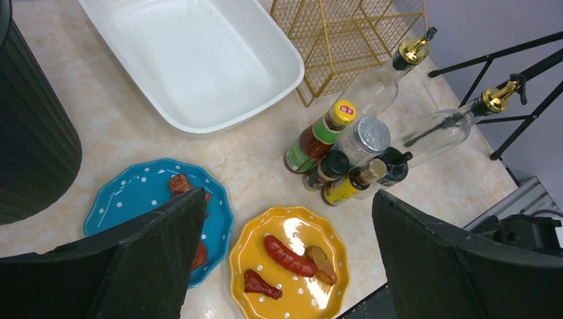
Query: After turning the printed photo 180 degrees, which side of the gold pourer at x=413, y=51 is the sausage at x=288, y=259 on, right or left?
Result: right
Query: Dragging the mouse pointer from the sausage at x=288, y=259 to the gold pourer at x=413, y=51 in this image, which way would it move, left or right?
Result: right
